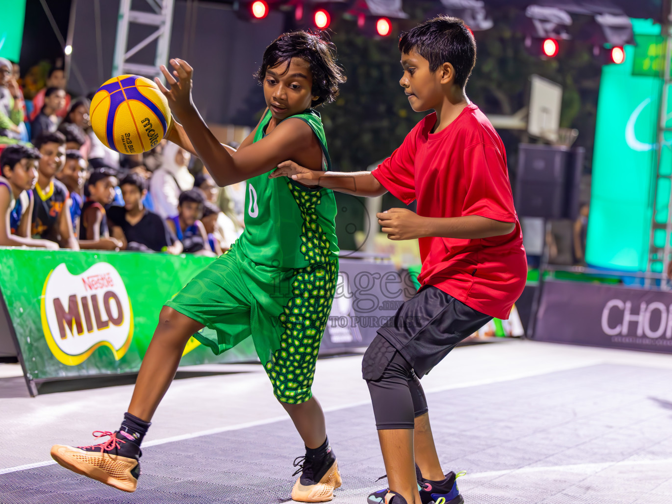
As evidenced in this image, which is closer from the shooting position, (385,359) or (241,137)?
(385,359)

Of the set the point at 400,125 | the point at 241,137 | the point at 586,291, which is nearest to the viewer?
the point at 586,291

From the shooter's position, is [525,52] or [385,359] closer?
[385,359]

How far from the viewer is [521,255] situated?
288 centimetres

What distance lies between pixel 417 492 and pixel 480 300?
0.73 metres

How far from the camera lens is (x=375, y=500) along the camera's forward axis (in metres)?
2.90

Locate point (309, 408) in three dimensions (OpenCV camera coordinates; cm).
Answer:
(-12, 68, 330)

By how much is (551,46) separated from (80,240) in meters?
9.53

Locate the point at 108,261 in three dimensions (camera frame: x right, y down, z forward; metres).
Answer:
(-1.80, 0.07, 5.98)

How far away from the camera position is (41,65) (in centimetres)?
1095

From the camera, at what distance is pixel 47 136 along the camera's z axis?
688 centimetres

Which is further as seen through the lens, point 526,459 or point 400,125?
point 400,125

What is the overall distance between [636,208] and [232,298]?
14.7 metres

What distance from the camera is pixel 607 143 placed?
16628mm

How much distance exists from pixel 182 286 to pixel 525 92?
1435 centimetres

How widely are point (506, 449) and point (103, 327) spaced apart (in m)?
3.20

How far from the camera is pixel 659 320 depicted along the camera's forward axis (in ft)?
36.9

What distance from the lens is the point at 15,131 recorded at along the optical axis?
28.6ft

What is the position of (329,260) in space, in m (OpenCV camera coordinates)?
(-0.03, 0.04, 3.32)

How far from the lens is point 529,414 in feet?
19.2

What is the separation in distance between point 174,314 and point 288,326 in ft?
1.64

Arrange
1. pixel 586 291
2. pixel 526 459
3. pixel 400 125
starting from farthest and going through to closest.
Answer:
pixel 400 125 → pixel 586 291 → pixel 526 459

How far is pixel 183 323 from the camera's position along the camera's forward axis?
117 inches
